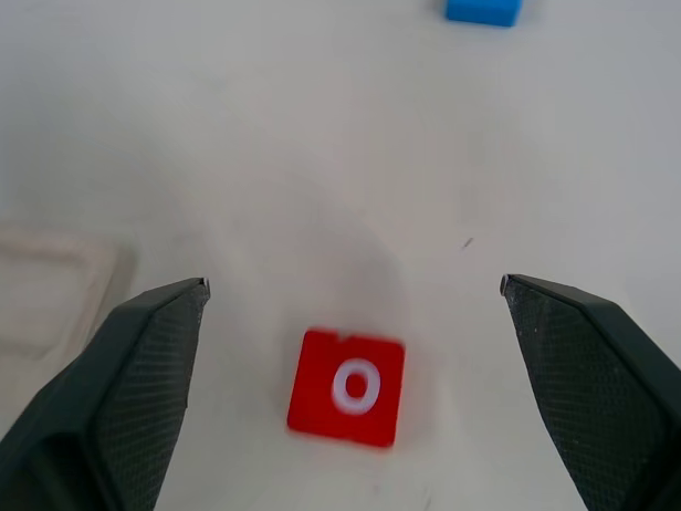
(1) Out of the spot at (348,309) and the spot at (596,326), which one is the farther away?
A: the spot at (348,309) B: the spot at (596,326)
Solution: A
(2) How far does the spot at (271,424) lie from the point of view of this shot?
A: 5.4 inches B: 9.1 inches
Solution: A
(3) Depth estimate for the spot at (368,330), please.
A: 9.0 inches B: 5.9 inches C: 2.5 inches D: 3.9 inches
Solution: B
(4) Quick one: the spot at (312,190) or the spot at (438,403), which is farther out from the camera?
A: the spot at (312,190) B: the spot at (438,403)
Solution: A
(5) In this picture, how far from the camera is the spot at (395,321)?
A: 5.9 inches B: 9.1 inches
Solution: A
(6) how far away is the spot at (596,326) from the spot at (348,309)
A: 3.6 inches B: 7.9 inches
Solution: A
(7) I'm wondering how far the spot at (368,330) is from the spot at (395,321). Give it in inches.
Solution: 0.4 inches
